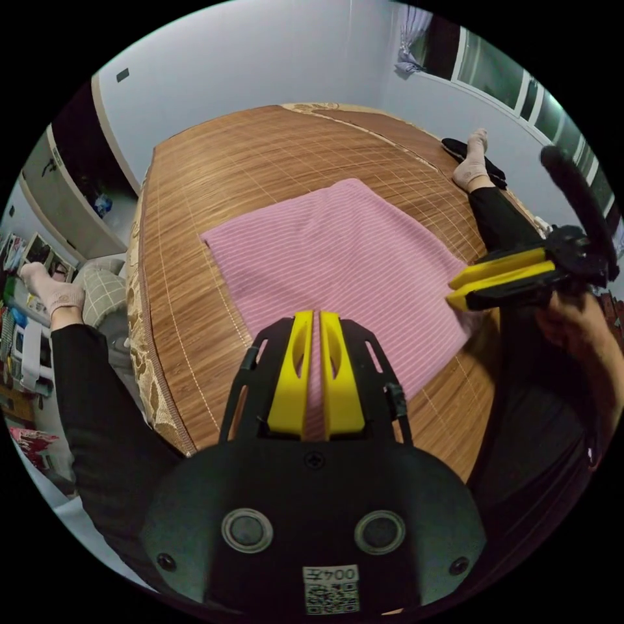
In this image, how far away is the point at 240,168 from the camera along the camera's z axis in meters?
0.34

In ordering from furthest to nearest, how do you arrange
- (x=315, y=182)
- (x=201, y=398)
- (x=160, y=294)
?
(x=315, y=182) > (x=160, y=294) > (x=201, y=398)

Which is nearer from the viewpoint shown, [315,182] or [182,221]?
[182,221]

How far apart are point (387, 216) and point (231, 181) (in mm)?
343

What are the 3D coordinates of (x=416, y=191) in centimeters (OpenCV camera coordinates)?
(24.9, -30.8, 34.7)

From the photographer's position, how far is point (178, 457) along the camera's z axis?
14.5 cm

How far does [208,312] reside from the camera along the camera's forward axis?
8.29 inches

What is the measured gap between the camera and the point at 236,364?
7.58 inches

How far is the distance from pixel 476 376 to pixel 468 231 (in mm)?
342

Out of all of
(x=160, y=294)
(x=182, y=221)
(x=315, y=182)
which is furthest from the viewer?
(x=315, y=182)

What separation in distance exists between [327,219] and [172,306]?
0.24 meters

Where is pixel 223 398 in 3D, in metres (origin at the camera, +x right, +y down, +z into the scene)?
(-0.102, 0.089, 0.178)

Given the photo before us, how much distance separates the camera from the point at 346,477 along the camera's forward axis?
4.2cm

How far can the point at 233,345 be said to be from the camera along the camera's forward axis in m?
0.20

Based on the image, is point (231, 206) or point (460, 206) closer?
point (231, 206)

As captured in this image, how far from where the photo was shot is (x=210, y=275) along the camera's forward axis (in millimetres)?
230

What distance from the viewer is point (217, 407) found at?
0.569ft

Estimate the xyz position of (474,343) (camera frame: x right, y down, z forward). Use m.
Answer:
(0.253, 0.041, 0.223)

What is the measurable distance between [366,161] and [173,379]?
2.051 feet

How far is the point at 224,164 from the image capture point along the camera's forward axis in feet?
1.16

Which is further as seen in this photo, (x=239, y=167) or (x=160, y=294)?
(x=239, y=167)

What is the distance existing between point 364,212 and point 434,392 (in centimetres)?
26.1

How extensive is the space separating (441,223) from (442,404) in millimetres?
357
